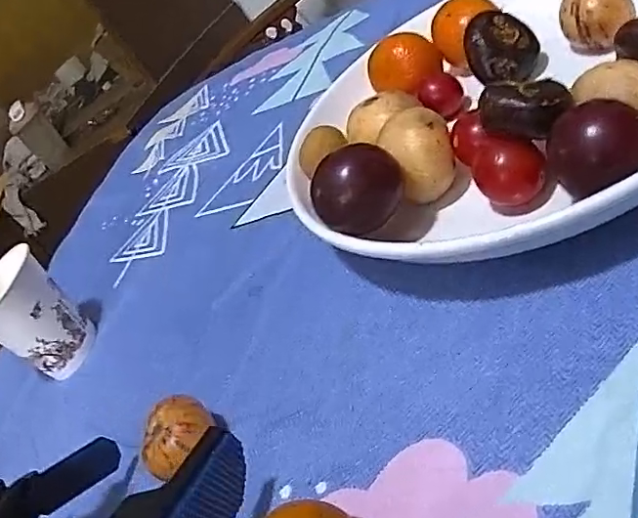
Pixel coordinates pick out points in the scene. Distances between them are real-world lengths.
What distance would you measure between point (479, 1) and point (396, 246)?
0.191m

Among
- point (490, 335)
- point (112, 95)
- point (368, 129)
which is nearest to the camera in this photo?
point (490, 335)

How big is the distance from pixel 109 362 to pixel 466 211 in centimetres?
26.2

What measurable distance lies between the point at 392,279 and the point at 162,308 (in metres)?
0.182

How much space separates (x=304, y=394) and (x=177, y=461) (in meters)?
0.065

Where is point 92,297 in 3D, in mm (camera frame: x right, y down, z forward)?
(-192, 31, 481)

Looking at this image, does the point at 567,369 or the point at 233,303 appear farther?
the point at 233,303

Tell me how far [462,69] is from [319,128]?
10.7 centimetres

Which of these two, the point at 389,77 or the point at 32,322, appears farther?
the point at 32,322

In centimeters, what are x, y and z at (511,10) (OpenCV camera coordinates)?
(12.0, -16.5, 35.6)

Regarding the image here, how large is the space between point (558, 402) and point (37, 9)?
1761mm

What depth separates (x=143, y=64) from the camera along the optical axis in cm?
121.4

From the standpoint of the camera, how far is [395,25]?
0.473 meters

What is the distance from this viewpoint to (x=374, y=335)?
0.258 m

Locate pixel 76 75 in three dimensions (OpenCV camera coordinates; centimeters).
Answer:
(-75.4, -54.0, 166.3)

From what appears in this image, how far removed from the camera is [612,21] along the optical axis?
0.271 metres

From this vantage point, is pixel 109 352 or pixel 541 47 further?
pixel 109 352

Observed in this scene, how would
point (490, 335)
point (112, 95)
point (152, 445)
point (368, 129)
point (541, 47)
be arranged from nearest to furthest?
point (490, 335), point (152, 445), point (368, 129), point (541, 47), point (112, 95)

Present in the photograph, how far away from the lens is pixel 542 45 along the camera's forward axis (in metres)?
0.326

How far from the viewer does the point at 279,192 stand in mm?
402

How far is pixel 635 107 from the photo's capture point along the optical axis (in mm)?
210

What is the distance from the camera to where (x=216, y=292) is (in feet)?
1.187

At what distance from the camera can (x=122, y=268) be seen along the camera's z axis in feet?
1.576
